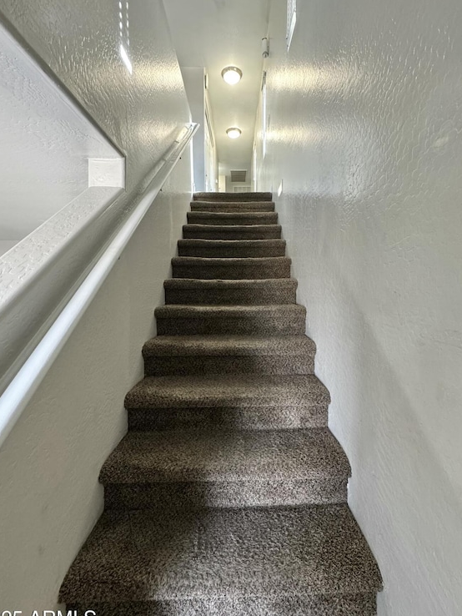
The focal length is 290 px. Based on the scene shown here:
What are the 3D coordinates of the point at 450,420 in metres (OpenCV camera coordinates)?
(0.41, 0.21, 0.53)

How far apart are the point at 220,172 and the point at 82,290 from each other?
843cm

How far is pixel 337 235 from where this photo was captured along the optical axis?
1.13 m

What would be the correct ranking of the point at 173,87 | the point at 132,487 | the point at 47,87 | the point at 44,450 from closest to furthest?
1. the point at 47,87
2. the point at 44,450
3. the point at 132,487
4. the point at 173,87

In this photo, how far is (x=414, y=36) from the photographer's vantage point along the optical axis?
576 mm

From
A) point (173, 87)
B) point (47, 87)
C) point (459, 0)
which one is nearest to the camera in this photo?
point (459, 0)

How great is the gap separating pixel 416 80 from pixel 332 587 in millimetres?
1273

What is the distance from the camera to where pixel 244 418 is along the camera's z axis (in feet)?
4.10

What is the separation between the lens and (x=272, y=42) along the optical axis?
2.82m

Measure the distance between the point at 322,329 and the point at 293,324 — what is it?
1.10 feet

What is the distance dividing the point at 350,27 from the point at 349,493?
1.61 m

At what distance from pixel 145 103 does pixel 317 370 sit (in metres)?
1.53

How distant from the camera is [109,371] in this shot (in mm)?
1103

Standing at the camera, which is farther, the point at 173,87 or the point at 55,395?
the point at 173,87

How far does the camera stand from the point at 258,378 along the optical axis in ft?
4.67

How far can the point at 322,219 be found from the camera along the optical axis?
133 cm

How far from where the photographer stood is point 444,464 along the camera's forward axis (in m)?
0.55

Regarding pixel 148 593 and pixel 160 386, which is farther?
pixel 160 386

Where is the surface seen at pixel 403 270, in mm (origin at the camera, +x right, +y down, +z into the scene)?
(417, -93, 669)

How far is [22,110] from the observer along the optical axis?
0.69 metres

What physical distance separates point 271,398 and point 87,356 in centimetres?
74

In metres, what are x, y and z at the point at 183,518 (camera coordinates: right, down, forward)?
(-0.16, 0.70, 1.00)

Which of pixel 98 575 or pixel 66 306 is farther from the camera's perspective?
pixel 98 575
